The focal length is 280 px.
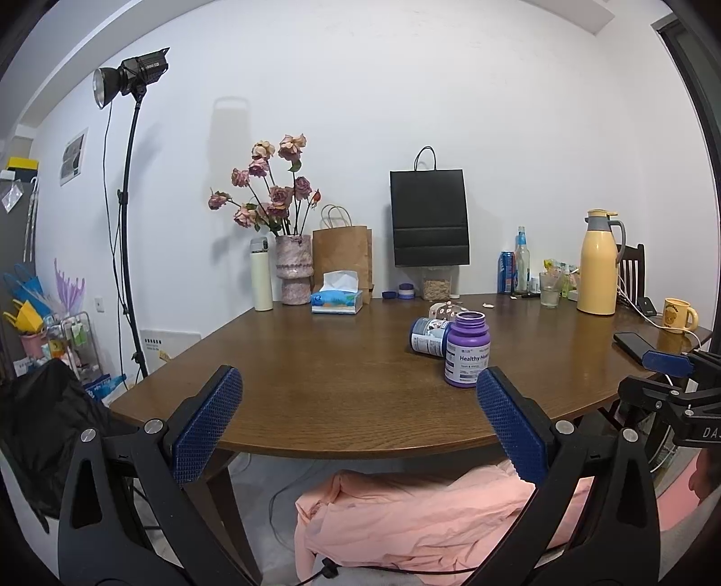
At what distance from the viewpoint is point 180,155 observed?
0.953 metres

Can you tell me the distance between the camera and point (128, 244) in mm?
1017

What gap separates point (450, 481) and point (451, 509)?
0.102 metres

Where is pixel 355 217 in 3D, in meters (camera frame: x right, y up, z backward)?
(-0.014, 0.248, -0.984)

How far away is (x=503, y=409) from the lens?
0.275 feet

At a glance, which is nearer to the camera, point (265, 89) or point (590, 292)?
point (590, 292)

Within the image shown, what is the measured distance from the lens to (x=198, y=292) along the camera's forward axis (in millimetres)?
1046

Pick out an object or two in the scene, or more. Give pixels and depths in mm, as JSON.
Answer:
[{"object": "blue-labelled bottle", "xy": [428, 336], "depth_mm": 454}]

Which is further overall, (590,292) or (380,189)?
(380,189)

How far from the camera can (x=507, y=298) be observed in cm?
90.5

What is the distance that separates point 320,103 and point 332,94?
0.061m

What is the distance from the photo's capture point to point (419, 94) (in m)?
0.894

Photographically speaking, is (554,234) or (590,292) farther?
(554,234)

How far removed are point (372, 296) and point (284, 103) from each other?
33.82 inches

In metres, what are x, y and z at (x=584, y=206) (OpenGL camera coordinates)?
(1.049, 0.374, -0.935)

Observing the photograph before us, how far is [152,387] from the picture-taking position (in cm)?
33.0

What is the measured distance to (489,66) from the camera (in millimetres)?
849
